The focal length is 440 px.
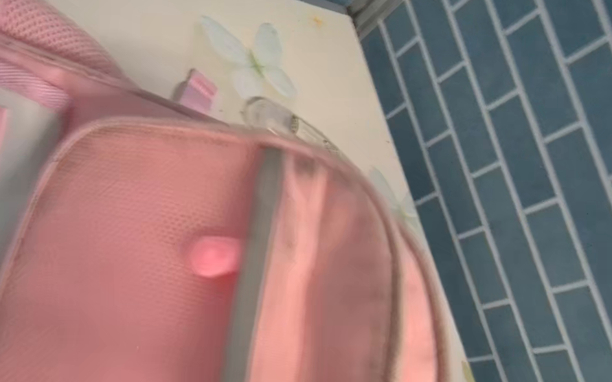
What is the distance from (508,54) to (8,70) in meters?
0.549

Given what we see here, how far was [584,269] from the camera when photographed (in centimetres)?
54.8

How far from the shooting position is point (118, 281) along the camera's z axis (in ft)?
0.616

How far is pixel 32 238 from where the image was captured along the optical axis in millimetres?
177

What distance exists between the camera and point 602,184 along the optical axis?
0.544m

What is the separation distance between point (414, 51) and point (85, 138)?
1.818 ft

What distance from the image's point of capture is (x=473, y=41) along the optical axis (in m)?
0.634

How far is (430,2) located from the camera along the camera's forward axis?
0.669m

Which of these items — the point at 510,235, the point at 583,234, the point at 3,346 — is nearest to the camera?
the point at 3,346

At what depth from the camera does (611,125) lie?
0.542m

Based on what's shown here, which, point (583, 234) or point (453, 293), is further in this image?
point (453, 293)

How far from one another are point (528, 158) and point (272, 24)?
13.14 inches

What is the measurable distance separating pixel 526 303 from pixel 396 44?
371mm

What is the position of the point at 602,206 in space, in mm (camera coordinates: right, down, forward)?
(312, 25, 542)

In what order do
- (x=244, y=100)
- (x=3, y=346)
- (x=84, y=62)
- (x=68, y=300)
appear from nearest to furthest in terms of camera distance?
(x=3, y=346)
(x=68, y=300)
(x=84, y=62)
(x=244, y=100)

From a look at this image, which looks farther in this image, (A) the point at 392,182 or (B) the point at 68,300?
(A) the point at 392,182

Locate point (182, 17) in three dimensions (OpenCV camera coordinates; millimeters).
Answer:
(-118, -144, 428)

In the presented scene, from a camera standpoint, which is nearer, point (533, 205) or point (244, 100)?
point (244, 100)

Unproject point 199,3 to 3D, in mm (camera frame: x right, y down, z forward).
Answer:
(-108, -162, 451)

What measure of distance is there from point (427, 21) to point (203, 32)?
348mm

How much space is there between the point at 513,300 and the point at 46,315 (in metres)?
0.573

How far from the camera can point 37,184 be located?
7.53 inches

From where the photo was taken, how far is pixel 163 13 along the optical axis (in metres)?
0.411
